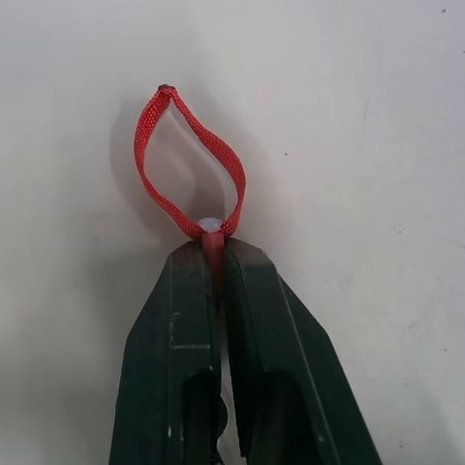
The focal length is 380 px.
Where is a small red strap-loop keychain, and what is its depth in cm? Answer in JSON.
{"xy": [210, 232], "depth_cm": 8.9}
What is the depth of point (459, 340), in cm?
9.1
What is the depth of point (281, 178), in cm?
10.7
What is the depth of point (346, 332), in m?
0.09
